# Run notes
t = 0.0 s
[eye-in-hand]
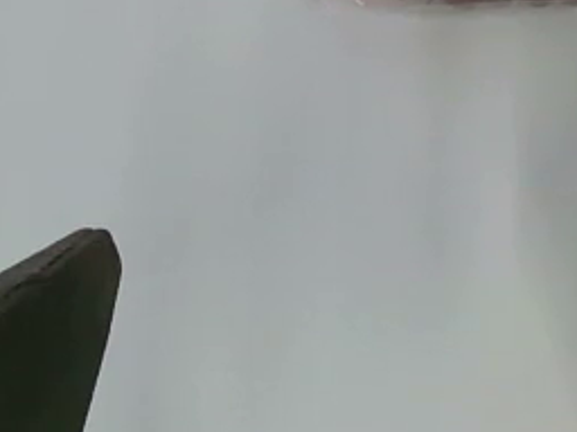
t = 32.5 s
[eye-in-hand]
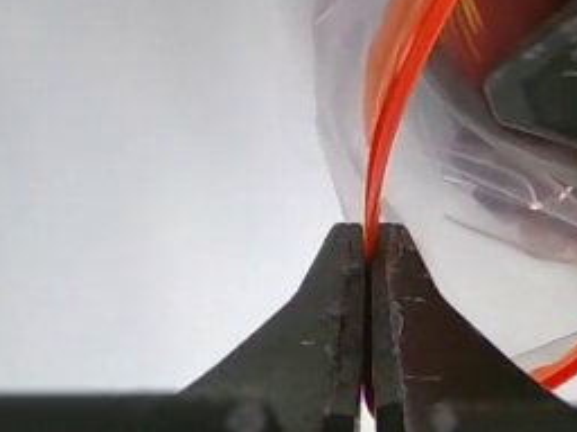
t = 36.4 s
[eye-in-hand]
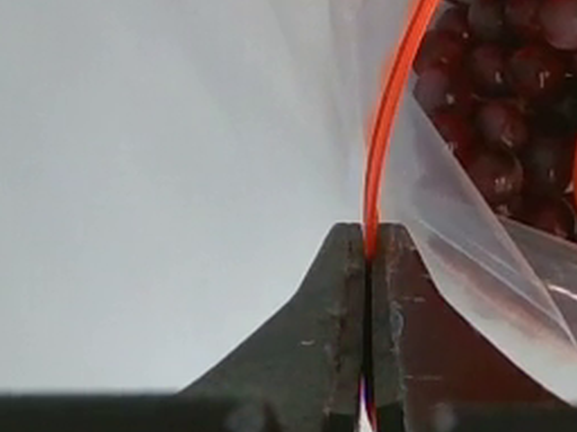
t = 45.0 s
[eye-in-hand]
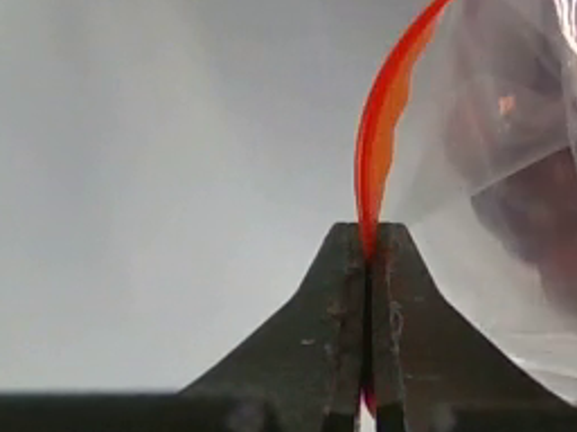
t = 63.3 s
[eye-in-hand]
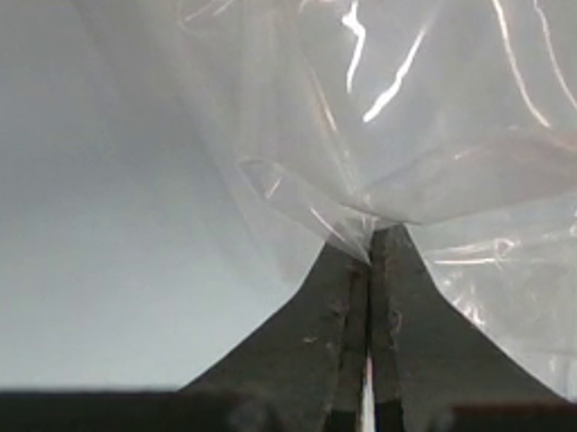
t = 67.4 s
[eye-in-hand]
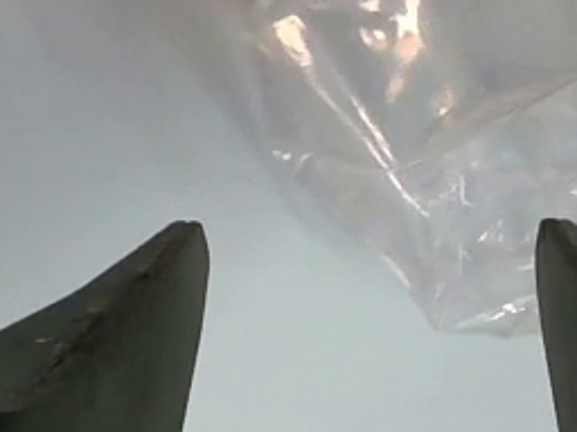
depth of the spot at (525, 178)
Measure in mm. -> about 247mm
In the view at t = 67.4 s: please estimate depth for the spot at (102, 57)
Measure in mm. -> about 182mm
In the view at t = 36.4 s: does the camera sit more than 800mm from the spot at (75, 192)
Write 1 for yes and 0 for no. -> 0
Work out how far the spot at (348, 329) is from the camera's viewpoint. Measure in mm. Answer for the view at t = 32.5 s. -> about 101mm
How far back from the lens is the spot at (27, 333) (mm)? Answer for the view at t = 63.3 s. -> about 167mm
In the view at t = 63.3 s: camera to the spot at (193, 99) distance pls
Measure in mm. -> about 165mm
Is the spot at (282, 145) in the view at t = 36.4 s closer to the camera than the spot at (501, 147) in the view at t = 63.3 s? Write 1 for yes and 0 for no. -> 0
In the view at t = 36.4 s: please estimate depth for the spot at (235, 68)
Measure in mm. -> about 324mm
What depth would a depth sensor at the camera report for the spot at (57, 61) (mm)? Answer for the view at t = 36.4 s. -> about 316mm
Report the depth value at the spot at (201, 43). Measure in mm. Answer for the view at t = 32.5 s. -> about 316mm
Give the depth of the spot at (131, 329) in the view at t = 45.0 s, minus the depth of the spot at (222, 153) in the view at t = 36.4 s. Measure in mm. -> -50mm
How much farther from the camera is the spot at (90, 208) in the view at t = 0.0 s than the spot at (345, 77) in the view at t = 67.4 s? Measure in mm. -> 314mm
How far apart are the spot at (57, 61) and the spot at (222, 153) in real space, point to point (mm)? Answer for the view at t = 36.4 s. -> about 66mm
